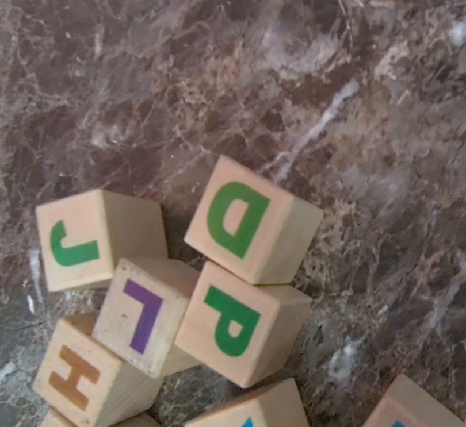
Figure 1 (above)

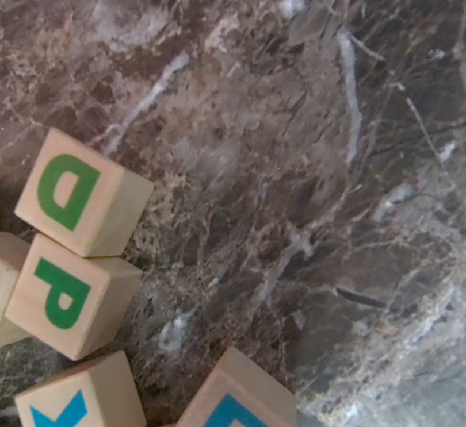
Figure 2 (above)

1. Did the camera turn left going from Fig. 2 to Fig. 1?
yes
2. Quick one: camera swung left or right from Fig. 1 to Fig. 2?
right
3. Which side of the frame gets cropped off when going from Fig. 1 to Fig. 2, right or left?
left
